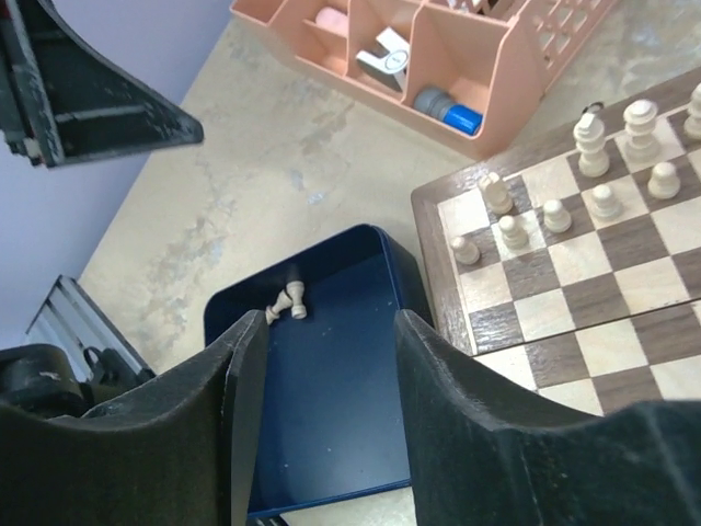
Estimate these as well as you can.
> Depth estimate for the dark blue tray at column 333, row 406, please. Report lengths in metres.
0.386 m
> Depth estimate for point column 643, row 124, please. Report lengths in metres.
0.273 m
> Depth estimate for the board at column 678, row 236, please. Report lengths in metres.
0.281 m
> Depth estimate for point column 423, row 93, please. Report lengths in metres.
0.402 m
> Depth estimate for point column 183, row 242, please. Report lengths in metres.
0.560 m
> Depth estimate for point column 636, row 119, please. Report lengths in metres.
0.272 m
